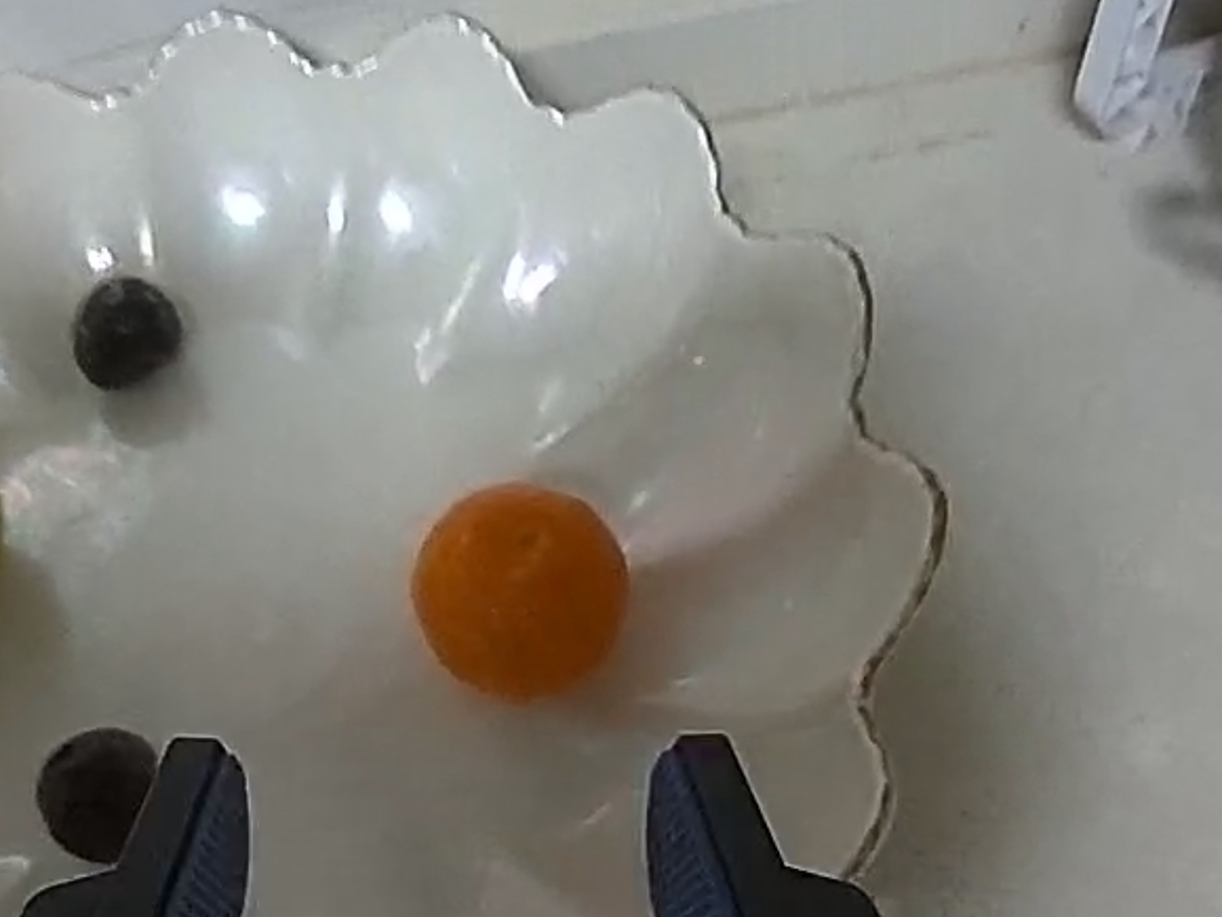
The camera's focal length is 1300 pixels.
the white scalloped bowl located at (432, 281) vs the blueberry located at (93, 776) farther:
white scalloped bowl
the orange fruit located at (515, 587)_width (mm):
44
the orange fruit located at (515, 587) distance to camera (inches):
10.2
